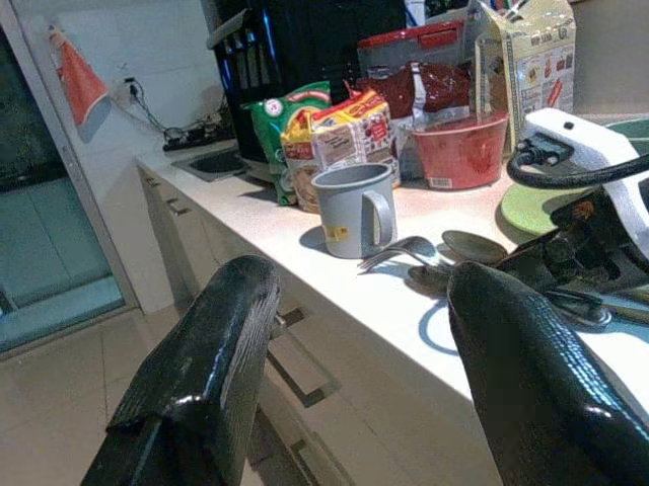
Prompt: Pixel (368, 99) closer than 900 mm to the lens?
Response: yes

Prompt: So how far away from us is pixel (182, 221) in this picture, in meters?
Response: 1.063 m

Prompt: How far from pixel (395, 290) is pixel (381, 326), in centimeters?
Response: 5.1 cm

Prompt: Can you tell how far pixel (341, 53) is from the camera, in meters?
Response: 0.669 m

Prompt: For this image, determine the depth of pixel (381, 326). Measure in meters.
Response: 0.307 m

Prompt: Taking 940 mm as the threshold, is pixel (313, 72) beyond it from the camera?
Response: no

